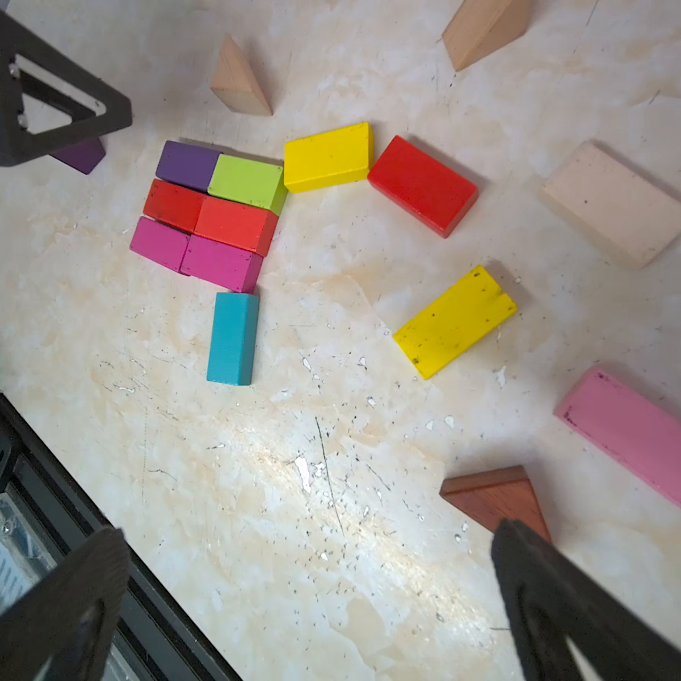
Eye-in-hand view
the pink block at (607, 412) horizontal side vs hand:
Right.
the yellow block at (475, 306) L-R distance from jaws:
Right 9.0 centimeters.
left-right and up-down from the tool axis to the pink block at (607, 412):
Right 14.1 centimeters, down 2.7 centimeters.
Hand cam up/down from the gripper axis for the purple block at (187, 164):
Up.
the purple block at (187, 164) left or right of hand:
Left.
